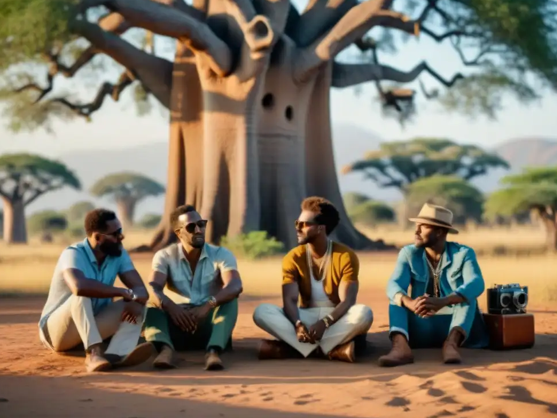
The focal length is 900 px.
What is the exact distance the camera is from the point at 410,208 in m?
36.5

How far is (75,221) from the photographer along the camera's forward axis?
168 ft

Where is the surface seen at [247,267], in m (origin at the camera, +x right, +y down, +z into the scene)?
(-0.46, 0.87, 13.41)

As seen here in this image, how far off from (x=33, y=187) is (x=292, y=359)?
28.2m

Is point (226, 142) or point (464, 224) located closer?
point (226, 142)

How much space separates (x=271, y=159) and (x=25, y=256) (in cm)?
599

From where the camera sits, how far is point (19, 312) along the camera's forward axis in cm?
874

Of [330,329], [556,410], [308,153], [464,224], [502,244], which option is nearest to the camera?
[556,410]

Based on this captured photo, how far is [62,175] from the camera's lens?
108ft

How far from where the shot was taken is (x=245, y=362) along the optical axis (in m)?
5.65

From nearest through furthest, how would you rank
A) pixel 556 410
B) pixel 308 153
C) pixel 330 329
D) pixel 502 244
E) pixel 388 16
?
pixel 556 410
pixel 330 329
pixel 388 16
pixel 308 153
pixel 502 244

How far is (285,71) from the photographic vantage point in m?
15.5

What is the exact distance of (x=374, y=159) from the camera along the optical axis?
1554 inches

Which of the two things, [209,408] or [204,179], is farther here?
[204,179]

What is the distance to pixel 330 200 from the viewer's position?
686 inches

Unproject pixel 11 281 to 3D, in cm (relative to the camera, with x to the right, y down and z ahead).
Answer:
(-364, 98, 1227)

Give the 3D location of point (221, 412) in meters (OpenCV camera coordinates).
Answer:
(-0.27, 0.96, 4.26)

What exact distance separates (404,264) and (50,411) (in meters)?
2.60

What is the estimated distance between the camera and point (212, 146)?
50.5 feet

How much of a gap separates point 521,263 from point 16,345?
9312mm

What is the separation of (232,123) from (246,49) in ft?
4.16

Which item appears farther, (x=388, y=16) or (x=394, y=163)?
(x=394, y=163)

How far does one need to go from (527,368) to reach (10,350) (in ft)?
11.3
